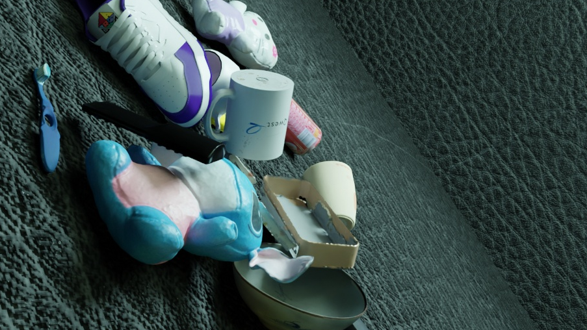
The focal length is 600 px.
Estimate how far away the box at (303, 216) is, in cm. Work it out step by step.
Edge pixels: (271, 176), (340, 269)
Physical size ≈ 14.6 cm
Size in pixels = √((340 − 271)² + (269 − 176)²) = 116 px
Distance = focal length × physical size ÷ size in pixels = 600 × 14.6 ÷ 116 = 75.5 cm
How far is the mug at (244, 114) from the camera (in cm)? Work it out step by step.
Edge pixels: (249, 69), (249, 160)
Physical size ≈ 11.9 cm
Size in pixels = 160 − 69 = 91 px
Distance = focal length × physical size ÷ size in pixels = 600 × 11.9 ÷ 91 = 78.5 cm
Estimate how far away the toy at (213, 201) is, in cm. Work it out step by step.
Edge pixels: (105, 224), (312, 257)
Physical size ≈ 19.7 cm
Size in pixels = √((312 − 105)² + (257 − 224)²) = 210 px
Distance = focal length × physical size ÷ size in pixels = 600 × 19.7 ÷ 210 = 56.3 cm
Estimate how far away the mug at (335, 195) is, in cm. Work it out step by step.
Edge pixels: (304, 171), (354, 226)
Physical size ≈ 12.5 cm
Size in pixels = √((354 − 304)² + (226 − 171)²) = 74 px
Distance = focal length × physical size ÷ size in pixels = 600 × 12.5 ÷ 74 = 101.4 cm
